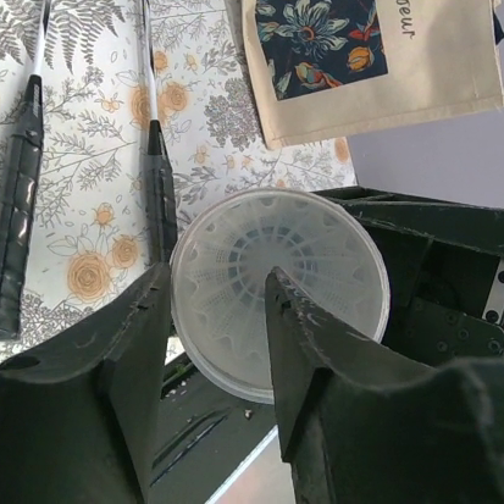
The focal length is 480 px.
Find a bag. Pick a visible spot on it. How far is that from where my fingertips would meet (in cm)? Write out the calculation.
Where the fingertips would meet: at (216, 277), depth: about 14.9 cm
Bag: at (369, 31), depth: about 49.6 cm
Ahead = object depth - fingertip depth = 49.6 - 14.9 = 34.7 cm
Right of the fingertips: about 15.5 cm
Down from the fingertips: about -21.3 cm
Straight-line distance = sqrt(ahead^2 + right^2 + down^2) = sqrt(34.7^2 + 15.5^2 + (-21.3)^2) = 43.6 cm
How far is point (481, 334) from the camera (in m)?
0.224
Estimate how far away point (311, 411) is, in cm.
7.5
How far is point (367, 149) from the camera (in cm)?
79.6
